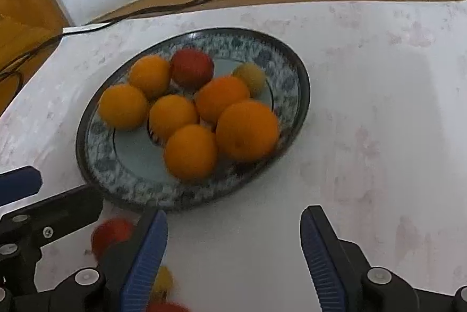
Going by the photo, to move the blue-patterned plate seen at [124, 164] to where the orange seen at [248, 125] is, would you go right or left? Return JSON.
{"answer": "right"}
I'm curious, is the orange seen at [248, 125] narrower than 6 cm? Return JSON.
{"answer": true}
